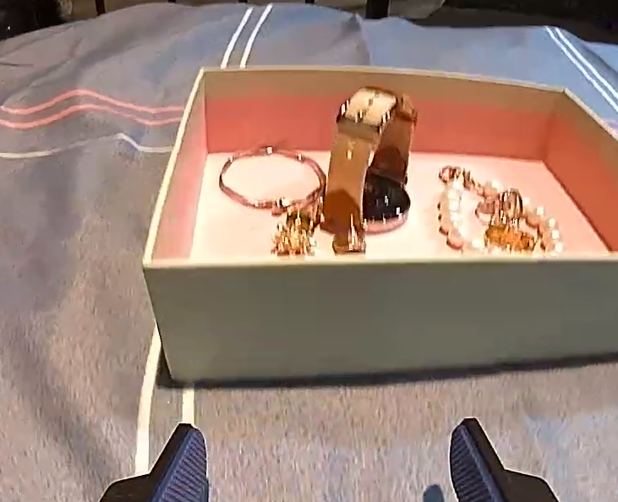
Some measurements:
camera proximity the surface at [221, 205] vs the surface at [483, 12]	surface at [221, 205]
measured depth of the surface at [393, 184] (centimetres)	23.8
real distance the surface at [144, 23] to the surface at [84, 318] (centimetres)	32.2
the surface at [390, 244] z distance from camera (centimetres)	21.8
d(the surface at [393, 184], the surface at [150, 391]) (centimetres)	14.4
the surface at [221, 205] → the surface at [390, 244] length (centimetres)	7.8
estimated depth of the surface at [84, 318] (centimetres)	17.0
